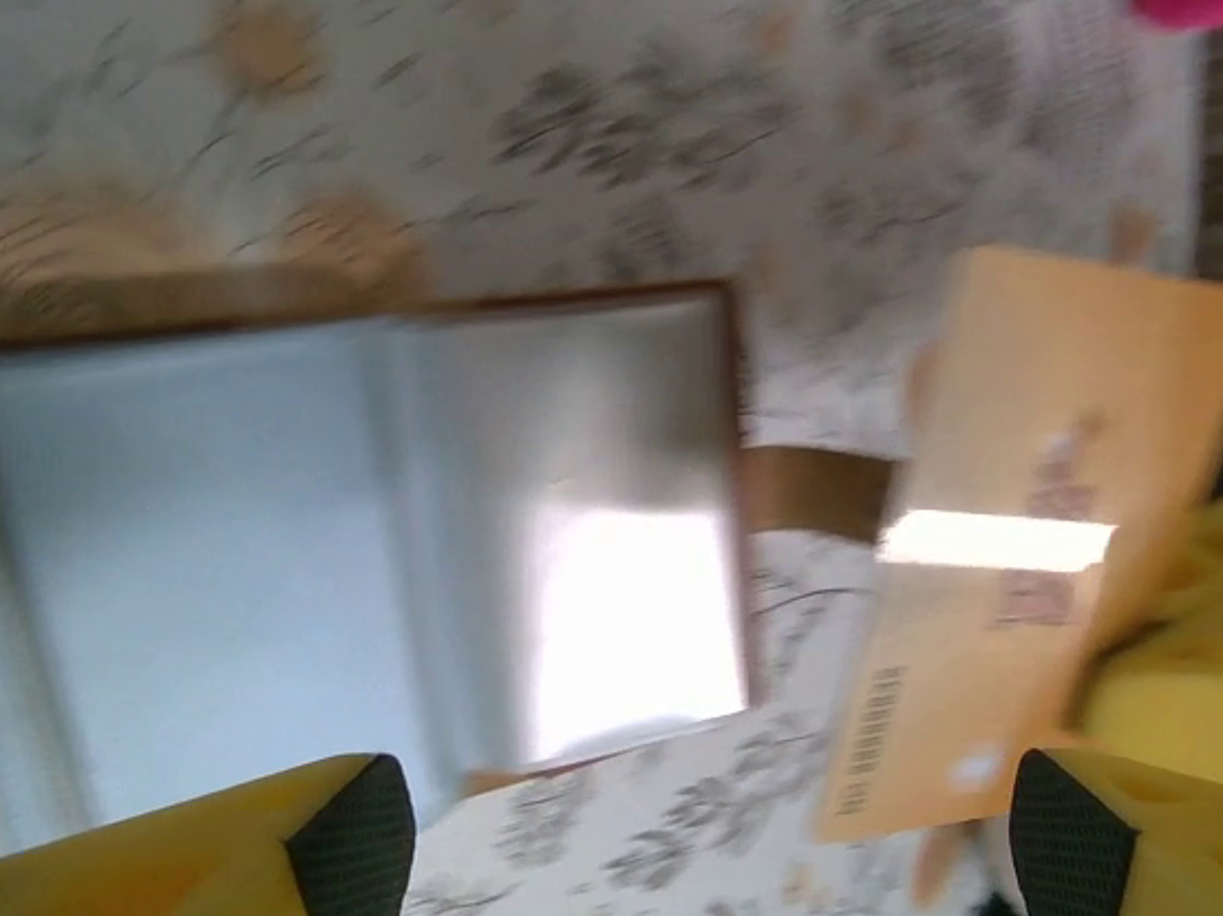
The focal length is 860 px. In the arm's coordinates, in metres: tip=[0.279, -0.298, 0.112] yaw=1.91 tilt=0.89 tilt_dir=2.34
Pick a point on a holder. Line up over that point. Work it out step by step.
Holder: pixel (356, 541)
Going straight down, the gripper lands at: (353, 638)
Gap right in the image: about 0.002 m
Gap up in the image: about 0.016 m
Image right, in the arm's axes = (cos(yaw), sin(yaw)) = (cos(1.91), sin(1.91)) = (-0.333, 0.943)
Image up, in the arm's axes = (-sin(yaw), cos(yaw)) = (-0.943, -0.333)
Move = gap right * image right + gap up * image up = 0.002 * (-0.333, 0.943) + 0.016 * (-0.943, -0.333) = (-0.016, -0.003) m
Goal = tip + move = (0.279, -0.298) + (-0.016, -0.003) = (0.263, -0.301) m
Distance to move = sqrt((-0.016)^2 + (-0.003)^2) = 0.016 m
Lined up already (within 0.02 m)? 0.016 < 0.02, so yes
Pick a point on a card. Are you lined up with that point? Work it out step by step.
Card: pixel (1040, 541)
Going straight down, the gripper lands at: (353, 638)
Gap right in the image: about 0.051 m
Gap up in the image: about 0.021 m
Image right, in the arm's axes = (cos(yaw), sin(yaw)) = (cos(1.91), sin(1.91)) = (-0.333, 0.943)
Image up, in the arm's axes = (-sin(yaw), cos(yaw)) = (-0.943, -0.333)
Move = gap right * image right + gap up * image up = 0.051 * (-0.333, 0.943) + 0.021 * (-0.943, -0.333) = (-0.037, 0.041) m
Goal = tip + move = (0.279, -0.298) + (-0.037, 0.041) = (0.242, -0.257) m
Distance to move = sqrt((-0.037)^2 + 0.041^2) = 0.055 m
Lined up (within 0.02 m)? 0.055 >= 0.02, so no
